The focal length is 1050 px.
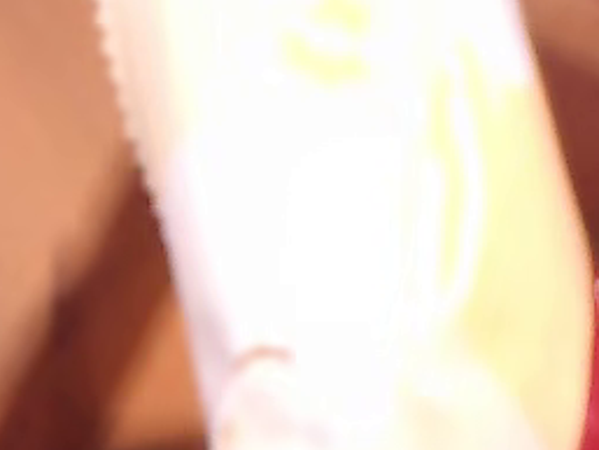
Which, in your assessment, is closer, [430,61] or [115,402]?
[430,61]

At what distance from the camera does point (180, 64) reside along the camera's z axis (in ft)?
0.240

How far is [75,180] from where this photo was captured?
20.2 centimetres

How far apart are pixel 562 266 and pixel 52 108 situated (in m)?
0.150

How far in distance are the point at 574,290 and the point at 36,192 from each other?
0.146m

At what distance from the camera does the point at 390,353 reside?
68 millimetres

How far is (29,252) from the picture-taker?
0.199 metres

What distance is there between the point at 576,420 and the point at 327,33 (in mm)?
32

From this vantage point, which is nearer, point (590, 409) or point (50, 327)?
point (590, 409)

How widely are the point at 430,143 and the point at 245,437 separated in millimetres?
23

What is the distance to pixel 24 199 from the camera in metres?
0.201

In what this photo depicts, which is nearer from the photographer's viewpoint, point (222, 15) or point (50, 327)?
point (222, 15)

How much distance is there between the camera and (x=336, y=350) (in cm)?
6.8

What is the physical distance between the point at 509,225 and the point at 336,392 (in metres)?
0.017

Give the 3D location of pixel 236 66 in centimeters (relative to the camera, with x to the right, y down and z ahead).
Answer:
(-0.4, -1.1, 7.2)

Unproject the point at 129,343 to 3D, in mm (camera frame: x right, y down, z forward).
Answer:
(-31, 22, 195)

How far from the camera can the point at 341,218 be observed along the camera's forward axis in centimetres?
7.0

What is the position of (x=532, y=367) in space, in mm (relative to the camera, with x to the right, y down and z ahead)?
(16, 10, 70)

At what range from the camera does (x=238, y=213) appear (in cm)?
7.1

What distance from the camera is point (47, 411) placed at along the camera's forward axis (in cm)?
19.2
